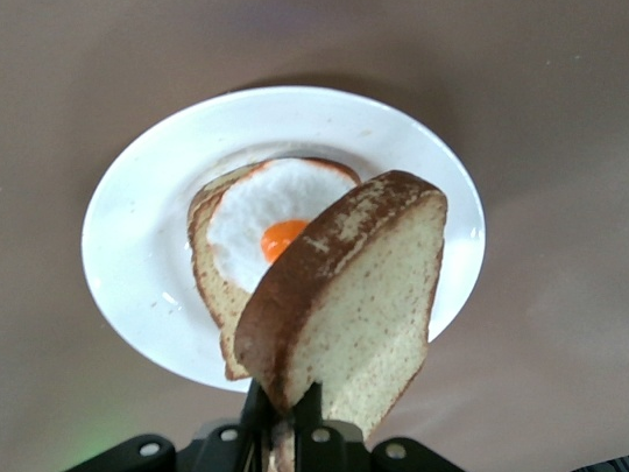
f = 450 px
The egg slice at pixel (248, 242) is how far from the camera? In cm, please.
About 25.2 centimetres.
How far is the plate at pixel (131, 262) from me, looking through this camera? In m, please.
About 0.269 metres.
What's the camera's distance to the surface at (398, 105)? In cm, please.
About 23.8 centimetres.
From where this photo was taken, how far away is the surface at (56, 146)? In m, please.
About 0.238 metres.
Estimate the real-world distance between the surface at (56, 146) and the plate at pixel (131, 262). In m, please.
About 0.075 metres.
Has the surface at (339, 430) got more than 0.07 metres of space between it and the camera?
Yes.
